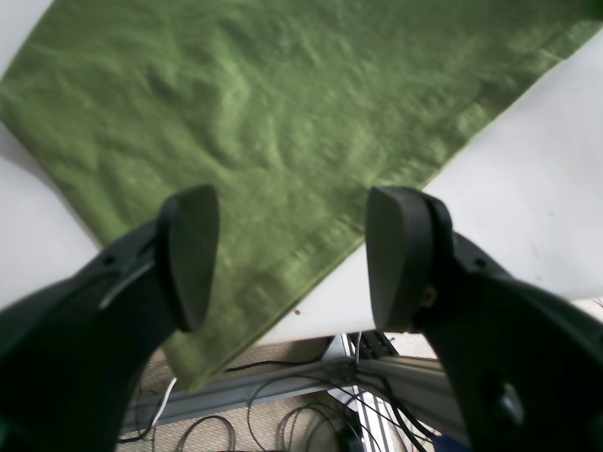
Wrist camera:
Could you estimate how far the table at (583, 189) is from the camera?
Roughly 18.1 cm

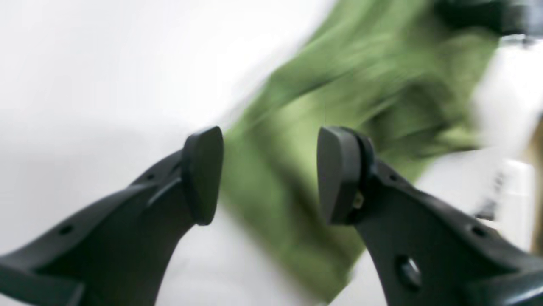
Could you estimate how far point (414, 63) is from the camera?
Roughly 26.4 cm

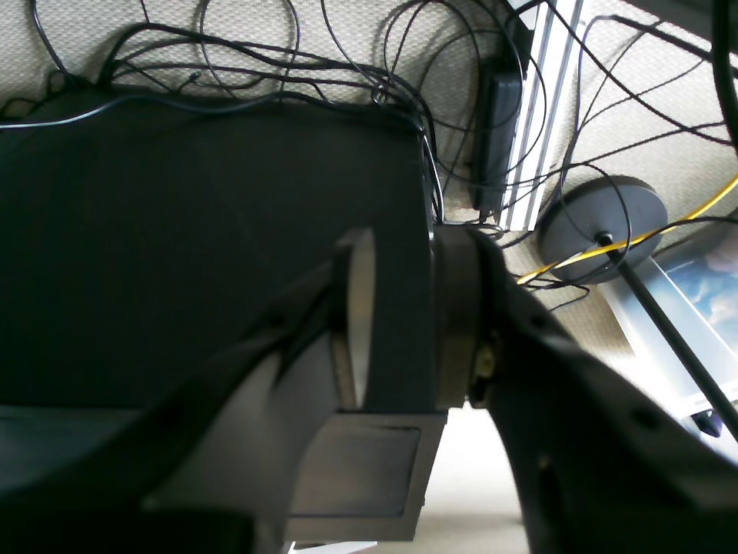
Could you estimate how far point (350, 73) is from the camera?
Roughly 57.1 cm

